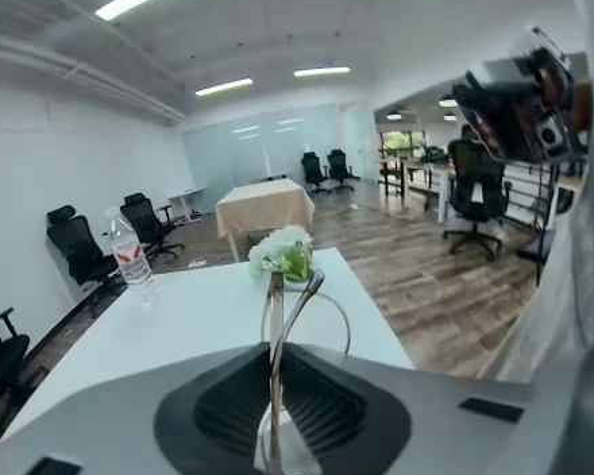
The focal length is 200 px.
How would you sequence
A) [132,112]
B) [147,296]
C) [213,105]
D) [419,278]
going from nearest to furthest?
[147,296] → [419,278] → [132,112] → [213,105]

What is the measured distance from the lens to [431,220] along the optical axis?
100.76 inches

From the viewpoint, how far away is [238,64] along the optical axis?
385.8cm

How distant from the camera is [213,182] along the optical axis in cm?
524.5

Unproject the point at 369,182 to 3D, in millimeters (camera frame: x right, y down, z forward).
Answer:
(2077, -1559, 5642)

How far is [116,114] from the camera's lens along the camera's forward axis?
244.8 centimetres

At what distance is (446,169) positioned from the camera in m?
2.16

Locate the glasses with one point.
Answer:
(274, 343)

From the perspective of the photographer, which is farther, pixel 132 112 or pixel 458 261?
pixel 132 112

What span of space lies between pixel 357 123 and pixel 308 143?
152.5 cm

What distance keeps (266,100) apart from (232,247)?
453.8 cm

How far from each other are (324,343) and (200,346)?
0.20 m

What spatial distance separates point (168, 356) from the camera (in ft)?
0.85

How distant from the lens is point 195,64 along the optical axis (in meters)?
3.35

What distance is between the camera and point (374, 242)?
2.28 meters

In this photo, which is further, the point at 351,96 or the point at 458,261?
the point at 351,96

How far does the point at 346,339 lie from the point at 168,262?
9.894ft

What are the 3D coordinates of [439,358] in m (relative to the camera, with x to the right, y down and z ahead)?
(0.778, 0.635, 0.891)
